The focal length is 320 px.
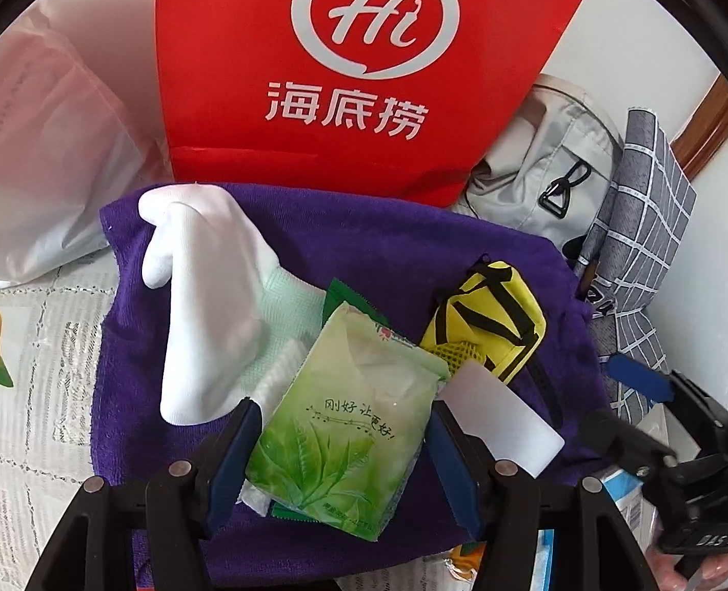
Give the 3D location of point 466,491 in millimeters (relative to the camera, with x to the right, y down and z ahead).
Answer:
(29, 52, 70)

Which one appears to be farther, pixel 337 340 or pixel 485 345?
pixel 485 345

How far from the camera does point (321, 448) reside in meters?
0.092

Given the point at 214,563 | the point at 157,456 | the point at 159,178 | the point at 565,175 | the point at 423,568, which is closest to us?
the point at 214,563

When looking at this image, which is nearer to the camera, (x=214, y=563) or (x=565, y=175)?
(x=214, y=563)

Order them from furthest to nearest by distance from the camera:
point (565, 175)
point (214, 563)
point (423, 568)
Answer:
1. point (565, 175)
2. point (423, 568)
3. point (214, 563)

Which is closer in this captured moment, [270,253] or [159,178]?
[270,253]

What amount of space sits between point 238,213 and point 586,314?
0.281 metres

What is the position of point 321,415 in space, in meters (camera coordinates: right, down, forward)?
(-0.014, 0.039, 0.097)

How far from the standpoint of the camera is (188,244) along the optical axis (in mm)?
104

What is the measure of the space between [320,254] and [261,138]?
0.285 ft

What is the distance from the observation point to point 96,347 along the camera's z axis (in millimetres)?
136

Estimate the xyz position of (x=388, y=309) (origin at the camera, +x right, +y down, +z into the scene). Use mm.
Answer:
(16, 9, 207)

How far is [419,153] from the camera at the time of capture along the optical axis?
20.1 centimetres

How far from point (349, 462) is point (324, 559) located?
2.35 inches

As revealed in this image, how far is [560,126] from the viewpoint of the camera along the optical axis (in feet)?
0.662

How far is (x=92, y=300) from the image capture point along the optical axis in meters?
0.146

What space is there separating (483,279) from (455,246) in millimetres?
40

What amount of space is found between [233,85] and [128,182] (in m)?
0.098

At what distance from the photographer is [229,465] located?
0.075m

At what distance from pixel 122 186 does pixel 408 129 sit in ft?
0.628

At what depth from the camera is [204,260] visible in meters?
0.111

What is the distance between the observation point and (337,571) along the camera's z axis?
0.311 feet
